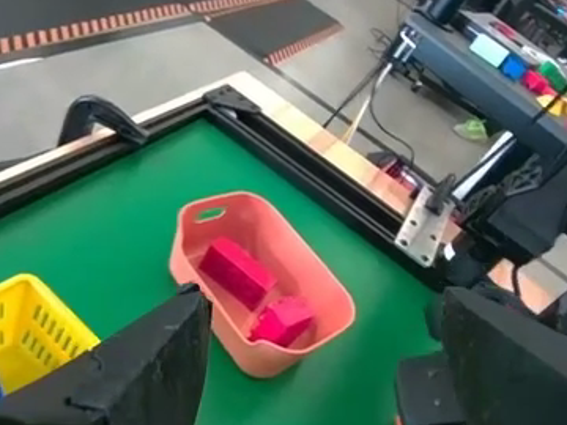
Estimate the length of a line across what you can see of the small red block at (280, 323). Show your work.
Physical size ≈ 4.4 cm
Edges: (262, 339), (305, 302)
Size in the image = √((305 − 262)² + (339 − 302)²) = 57 px
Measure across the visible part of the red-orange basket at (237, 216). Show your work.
Physical size ≈ 16.3 cm
Edges: (198, 200), (309, 351)
Size in the image = √((309 − 198)² + (351 − 200)²) = 187 px
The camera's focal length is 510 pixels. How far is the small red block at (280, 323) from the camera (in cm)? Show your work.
Depth = focal length × physical size ÷ size in the image = 510 × 4.4 ÷ 57 = 39.4 cm
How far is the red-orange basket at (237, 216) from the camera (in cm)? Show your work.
Depth = focal length × physical size ÷ size in the image = 510 × 16.3 ÷ 187 = 44.5 cm
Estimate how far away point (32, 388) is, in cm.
6.3
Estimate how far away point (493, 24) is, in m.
1.128
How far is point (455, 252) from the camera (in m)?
0.610
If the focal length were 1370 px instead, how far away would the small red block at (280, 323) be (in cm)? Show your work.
Depth = focal length × physical size ÷ size in the image = 1370 × 4.4 ÷ 57 = 105.8 cm
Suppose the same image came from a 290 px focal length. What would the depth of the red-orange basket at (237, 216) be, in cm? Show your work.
Depth = focal length × physical size ÷ size in the image = 290 × 16.3 ÷ 187 = 25.3 cm
